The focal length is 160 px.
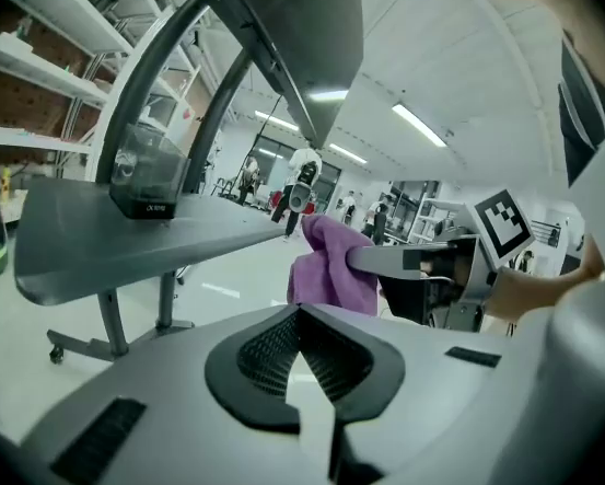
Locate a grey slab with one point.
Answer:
(140, 239)

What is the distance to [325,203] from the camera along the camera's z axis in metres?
5.677

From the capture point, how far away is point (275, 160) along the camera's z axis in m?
5.241

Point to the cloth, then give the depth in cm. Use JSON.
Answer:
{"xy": [330, 267], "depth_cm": 18.7}

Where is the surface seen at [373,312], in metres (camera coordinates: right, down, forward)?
(0.077, 0.077, 0.169)

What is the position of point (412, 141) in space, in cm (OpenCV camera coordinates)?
(246.8, -215.1, 285.9)

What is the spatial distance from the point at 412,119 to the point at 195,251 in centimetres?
313.5

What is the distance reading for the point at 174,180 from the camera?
157mm

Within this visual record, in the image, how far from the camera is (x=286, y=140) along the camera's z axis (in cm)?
505.8

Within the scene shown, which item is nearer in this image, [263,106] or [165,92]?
[165,92]

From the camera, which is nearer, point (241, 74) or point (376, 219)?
point (241, 74)

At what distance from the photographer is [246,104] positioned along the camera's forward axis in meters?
3.676

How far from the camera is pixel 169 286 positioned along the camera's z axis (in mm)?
425

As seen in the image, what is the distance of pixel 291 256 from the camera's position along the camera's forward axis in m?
2.164

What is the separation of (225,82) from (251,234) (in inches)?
16.32

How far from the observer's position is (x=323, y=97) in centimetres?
52.5

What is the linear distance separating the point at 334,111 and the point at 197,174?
2.432 feet

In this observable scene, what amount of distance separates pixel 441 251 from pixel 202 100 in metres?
4.799

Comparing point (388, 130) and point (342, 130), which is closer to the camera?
point (388, 130)
